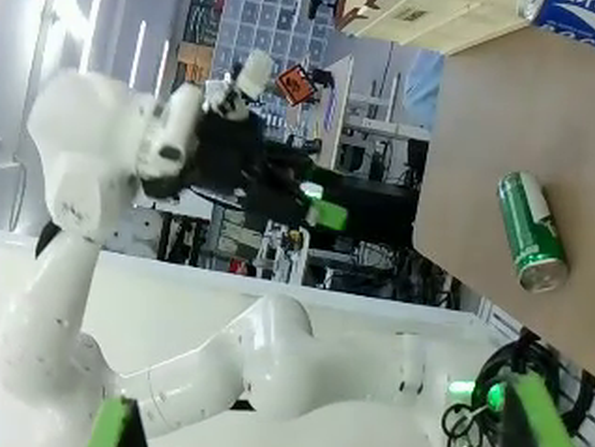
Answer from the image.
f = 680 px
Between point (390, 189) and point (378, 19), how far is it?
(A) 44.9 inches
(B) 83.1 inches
(B) 83.1 inches
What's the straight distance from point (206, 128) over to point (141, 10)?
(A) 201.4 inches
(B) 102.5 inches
(A) 201.4 inches
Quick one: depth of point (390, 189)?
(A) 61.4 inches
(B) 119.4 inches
(B) 119.4 inches
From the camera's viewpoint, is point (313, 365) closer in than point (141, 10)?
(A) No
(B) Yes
(B) Yes
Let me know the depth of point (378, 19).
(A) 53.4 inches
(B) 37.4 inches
(B) 37.4 inches
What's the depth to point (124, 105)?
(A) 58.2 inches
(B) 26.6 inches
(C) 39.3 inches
(B) 26.6 inches
